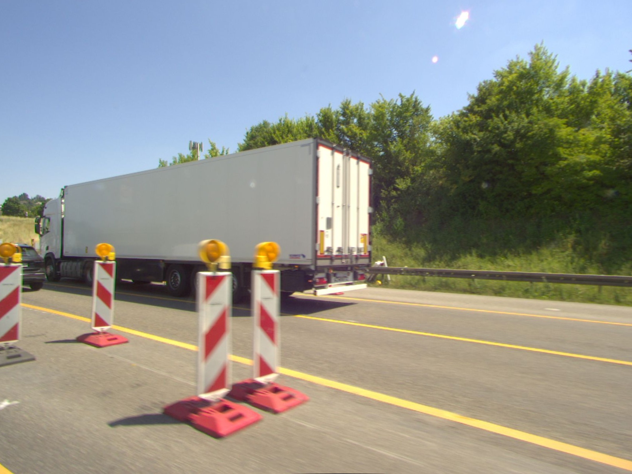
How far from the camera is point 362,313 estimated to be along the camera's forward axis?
9.19m

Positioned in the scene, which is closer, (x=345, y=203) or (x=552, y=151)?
(x=345, y=203)

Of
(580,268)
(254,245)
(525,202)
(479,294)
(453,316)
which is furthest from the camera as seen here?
(525,202)

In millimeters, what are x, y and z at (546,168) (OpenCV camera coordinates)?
(11140, -3173, 18162)

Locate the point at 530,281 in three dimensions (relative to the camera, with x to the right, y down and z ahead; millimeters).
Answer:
(7155, 1405, 12493)

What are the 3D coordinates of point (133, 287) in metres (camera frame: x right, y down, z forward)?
(-6.90, 1.86, 15.17)

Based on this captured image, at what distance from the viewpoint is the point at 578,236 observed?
16242 mm

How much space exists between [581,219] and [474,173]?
224 inches

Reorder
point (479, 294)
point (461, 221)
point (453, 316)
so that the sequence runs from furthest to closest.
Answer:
point (461, 221) → point (479, 294) → point (453, 316)

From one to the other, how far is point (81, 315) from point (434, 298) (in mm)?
9394

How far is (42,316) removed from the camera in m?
8.75

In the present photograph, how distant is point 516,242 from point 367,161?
1111 cm

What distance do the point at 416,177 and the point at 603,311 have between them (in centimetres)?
1713

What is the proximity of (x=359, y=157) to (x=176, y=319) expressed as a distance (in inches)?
218

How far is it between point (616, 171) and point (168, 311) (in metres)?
19.6

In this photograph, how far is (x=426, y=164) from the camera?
23913 millimetres

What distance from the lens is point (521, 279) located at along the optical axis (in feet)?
41.6

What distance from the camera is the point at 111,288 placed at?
6.65 metres

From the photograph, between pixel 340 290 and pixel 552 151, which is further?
pixel 552 151

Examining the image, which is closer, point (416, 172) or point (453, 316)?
point (453, 316)

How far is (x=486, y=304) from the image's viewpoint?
1071 cm

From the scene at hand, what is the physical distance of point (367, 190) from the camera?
9.90 meters

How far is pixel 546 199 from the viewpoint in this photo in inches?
721
